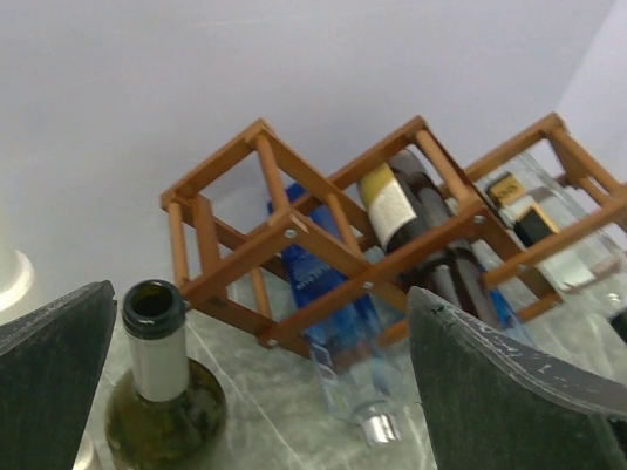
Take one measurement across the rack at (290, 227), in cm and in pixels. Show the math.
Actual size ≈ 40.1 cm
Opposite edges: (172, 255), (622, 182)
Size in pixels = √((622 − 172)² + (255 − 182)²) = 456 px
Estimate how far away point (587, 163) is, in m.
0.47
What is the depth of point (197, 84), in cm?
46.6
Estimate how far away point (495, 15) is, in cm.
57.5
